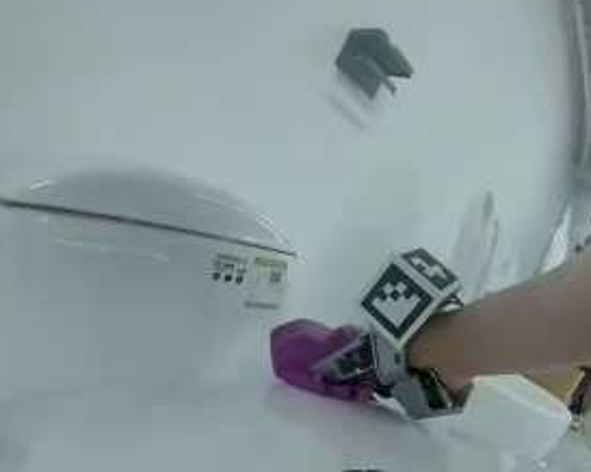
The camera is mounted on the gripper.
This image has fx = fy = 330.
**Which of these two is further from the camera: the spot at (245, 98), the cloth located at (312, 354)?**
I'd go with the spot at (245, 98).

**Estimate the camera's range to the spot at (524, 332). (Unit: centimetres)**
Looks like 21.2 cm.

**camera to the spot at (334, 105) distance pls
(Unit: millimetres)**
The camera is 818 mm from the spot at (334, 105).

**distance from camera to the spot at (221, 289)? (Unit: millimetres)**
Looks like 419 mm.

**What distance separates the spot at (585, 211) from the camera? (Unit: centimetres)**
Roughly 389.8 cm from the viewpoint.

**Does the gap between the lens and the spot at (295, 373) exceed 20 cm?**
yes

